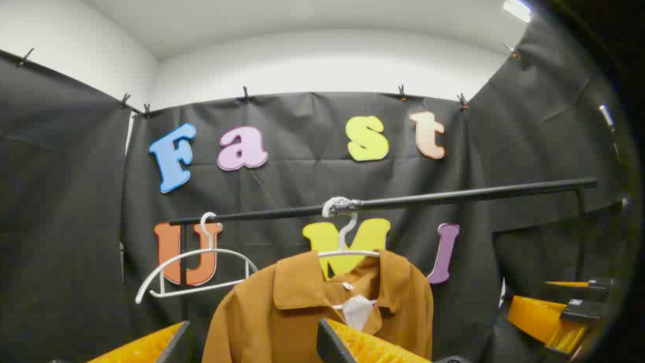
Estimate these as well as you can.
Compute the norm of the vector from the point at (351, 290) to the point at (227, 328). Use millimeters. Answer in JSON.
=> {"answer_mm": 184}
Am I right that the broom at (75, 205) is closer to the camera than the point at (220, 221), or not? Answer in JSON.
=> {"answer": null}
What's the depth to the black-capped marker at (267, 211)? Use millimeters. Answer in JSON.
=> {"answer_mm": null}
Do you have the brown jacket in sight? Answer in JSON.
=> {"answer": true}
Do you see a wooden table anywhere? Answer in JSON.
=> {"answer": false}
